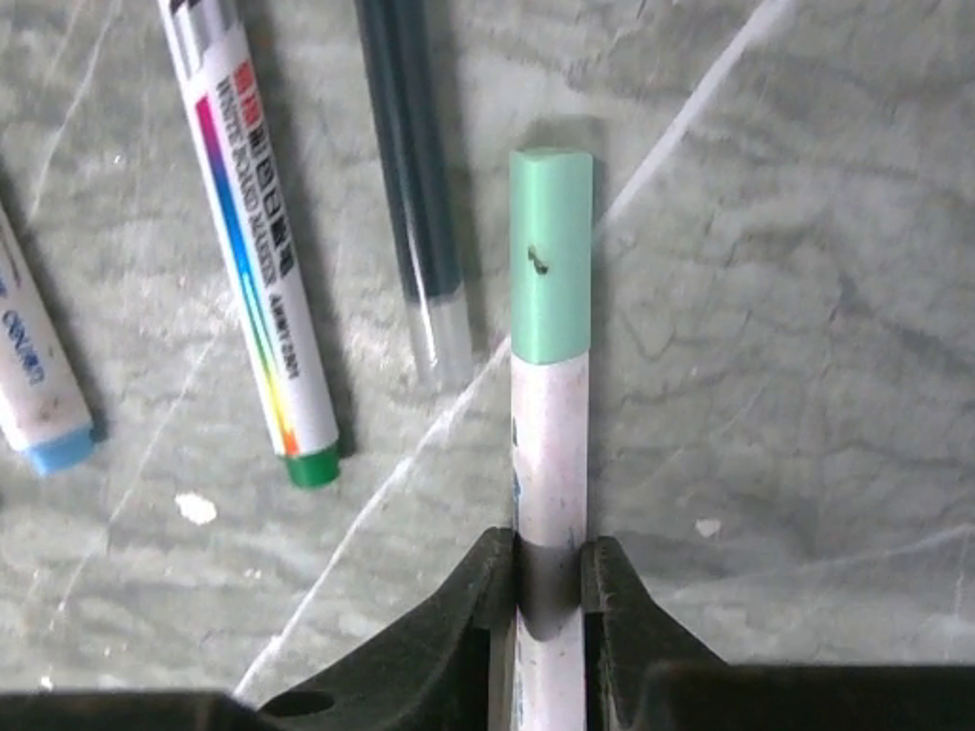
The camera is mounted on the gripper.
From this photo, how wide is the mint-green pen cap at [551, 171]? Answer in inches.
Roughly 0.5 in.
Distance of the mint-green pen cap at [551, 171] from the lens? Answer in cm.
The depth is 11.8 cm.
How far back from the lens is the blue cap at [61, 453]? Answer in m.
Looks like 0.145 m.
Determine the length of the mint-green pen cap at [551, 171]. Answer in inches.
Looks like 1.3 in.
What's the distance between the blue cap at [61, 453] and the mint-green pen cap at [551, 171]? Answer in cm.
Close to 10.1 cm.
